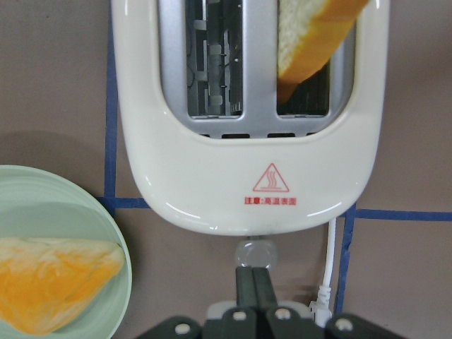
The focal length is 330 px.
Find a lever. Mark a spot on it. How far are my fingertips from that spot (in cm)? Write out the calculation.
Where the fingertips would meet: pixel (252, 290), depth ~ 16.0 cm
Lever: pixel (256, 251), depth ~ 18.1 cm
Forward = object depth - fingertip depth = 18.1 - 16.0 = 2.1 cm
Right of the fingertips ~ 0.4 cm
Down from the fingertips ~ -1.3 cm
Total distance = sqrt(forward**2 + right**2 + down**2) = sqrt(2.1**2 + 0.4**2 + (-1.3)**2) = 2.5 cm
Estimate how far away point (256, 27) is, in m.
0.151
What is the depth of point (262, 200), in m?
0.157
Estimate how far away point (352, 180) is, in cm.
16.1
